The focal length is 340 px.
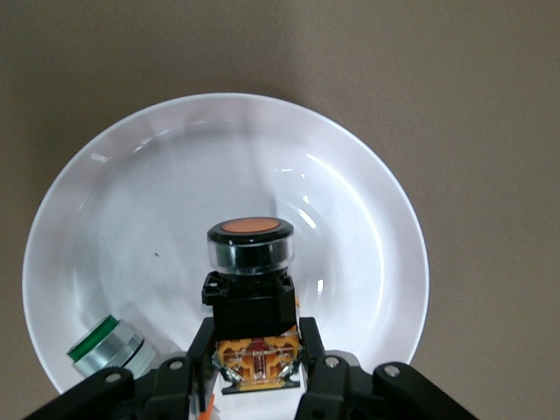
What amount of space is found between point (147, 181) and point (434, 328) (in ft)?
0.555

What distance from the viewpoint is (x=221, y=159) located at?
15.8cm

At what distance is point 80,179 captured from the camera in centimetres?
14.7

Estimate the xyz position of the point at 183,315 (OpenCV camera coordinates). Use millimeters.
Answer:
(-50, 53, 171)

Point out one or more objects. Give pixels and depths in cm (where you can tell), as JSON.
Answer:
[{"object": "orange switch", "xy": [250, 278], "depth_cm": 12.6}, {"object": "white plate", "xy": [360, 202], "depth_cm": 16.4}, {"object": "green ring", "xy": [106, 347]}]

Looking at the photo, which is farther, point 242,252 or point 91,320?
point 91,320

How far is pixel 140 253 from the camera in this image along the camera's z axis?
0.164 metres

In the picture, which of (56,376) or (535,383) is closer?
(56,376)

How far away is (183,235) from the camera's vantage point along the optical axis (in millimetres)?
164

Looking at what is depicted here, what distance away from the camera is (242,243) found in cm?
12.3

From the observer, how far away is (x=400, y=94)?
0.529 ft

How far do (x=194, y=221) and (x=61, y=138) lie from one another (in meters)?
0.071

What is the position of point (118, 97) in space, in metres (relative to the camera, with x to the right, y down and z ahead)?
(-0.074, -0.052, 0.153)

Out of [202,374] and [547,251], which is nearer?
[202,374]

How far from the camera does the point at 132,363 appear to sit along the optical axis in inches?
5.95

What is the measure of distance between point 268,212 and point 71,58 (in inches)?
4.40

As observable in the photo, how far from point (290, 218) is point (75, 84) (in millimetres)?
115

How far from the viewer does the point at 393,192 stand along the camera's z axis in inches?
6.07
